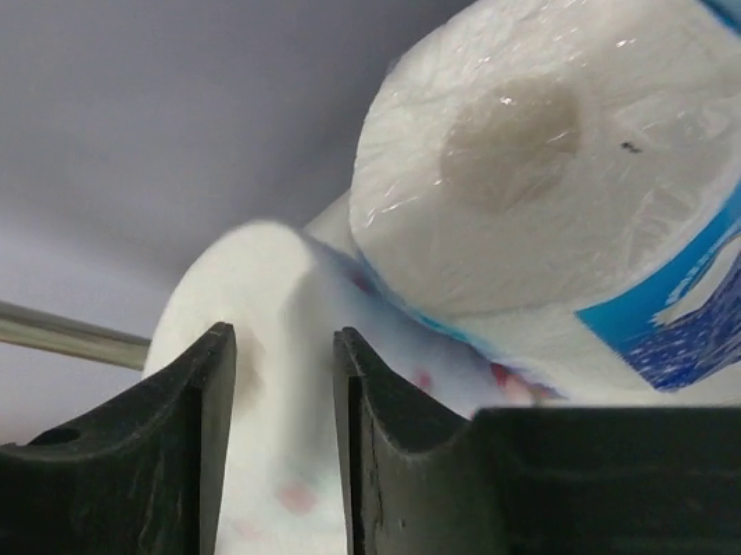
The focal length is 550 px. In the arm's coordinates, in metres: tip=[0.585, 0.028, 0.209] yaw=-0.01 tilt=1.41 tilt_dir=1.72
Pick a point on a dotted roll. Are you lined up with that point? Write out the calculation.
Dotted roll: pixel (256, 289)
Spot straight below the gripper: (341, 348)
Offset right in the picture ~ -0.029 m
Offset up in the picture ~ 0.025 m
Picture right, in the arm's axes = (cos(yaw), sin(yaw)) = (cos(-0.01), sin(-0.01)) = (1.000, -0.010)
Picture up, in the arm's axes = (-sin(yaw), cos(yaw)) = (0.010, 1.000)
Move = offset right * picture right + offset up * picture up = -0.029 * (1.000, -0.010) + 0.025 * (0.010, 1.000) = (-0.029, 0.025) m
New position = tip + move = (0.585, 0.028) + (-0.029, 0.025) = (0.556, 0.053) m
Length of the move = sqrt((-0.029)**2 + 0.025**2) = 0.038 m
Lined up (within 0.02 m)? 0.038 >= 0.02, so no
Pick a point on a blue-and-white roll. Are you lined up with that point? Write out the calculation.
Blue-and-white roll: pixel (519, 164)
Spot straight below the gripper: (341, 348)
Offset right in the picture ~ 0.061 m
Offset up in the picture ~ 0.036 m
Picture right, in the arm's axes = (cos(yaw), sin(yaw)) = (cos(-0.01), sin(-0.01)) = (1.000, -0.010)
Picture up, in the arm's axes = (-sin(yaw), cos(yaw)) = (0.010, 1.000)
Move = offset right * picture right + offset up * picture up = 0.061 * (1.000, -0.010) + 0.036 * (0.010, 1.000) = (0.061, 0.035) m
New position = tip + move = (0.585, 0.028) + (0.061, 0.035) = (0.646, 0.063) m
Length of the move = sqrt(0.061**2 + 0.035**2) = 0.070 m
Lined up (within 0.02 m)? 0.070 >= 0.02, so no
